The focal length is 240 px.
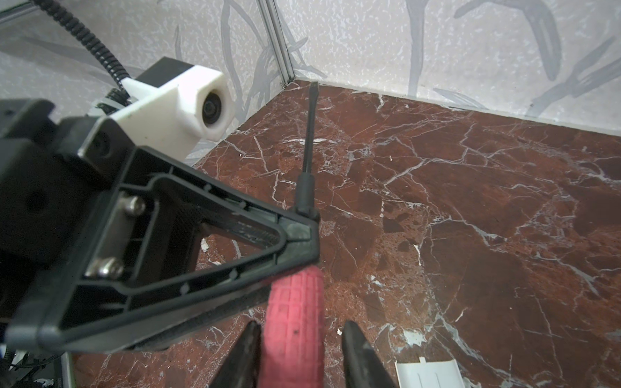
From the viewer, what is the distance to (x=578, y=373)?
0.698 feet

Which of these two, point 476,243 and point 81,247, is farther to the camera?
point 476,243

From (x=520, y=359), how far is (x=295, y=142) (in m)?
0.441

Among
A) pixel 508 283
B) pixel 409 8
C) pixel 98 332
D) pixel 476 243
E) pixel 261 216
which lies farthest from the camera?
pixel 409 8

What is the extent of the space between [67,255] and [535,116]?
1.905 feet

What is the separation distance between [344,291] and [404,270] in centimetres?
7.8

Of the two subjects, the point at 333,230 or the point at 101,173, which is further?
the point at 333,230

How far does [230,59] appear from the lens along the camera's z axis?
62.1 centimetres

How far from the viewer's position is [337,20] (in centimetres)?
54.2

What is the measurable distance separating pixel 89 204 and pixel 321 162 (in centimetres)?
39.3

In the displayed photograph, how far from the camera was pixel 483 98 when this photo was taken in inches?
17.66

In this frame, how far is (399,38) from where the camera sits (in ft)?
1.572

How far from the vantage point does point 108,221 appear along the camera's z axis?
0.074m

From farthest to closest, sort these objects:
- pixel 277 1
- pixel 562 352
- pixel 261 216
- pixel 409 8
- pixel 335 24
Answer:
pixel 277 1, pixel 335 24, pixel 409 8, pixel 562 352, pixel 261 216

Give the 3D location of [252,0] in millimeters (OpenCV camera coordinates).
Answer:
(-150, -465, 606)

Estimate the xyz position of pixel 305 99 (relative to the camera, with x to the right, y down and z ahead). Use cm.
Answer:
(-1.5, -22.6, 61.3)

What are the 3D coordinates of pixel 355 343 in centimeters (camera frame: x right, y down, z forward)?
(1.5, 4.6, 7.8)

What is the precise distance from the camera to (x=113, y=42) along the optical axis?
44.6 cm

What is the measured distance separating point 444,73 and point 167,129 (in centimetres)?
50.7

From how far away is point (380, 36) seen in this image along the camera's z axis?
50.2cm

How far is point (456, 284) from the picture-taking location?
10.83 inches

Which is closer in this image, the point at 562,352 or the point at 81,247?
the point at 81,247

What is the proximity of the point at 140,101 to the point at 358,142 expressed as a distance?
0.392m
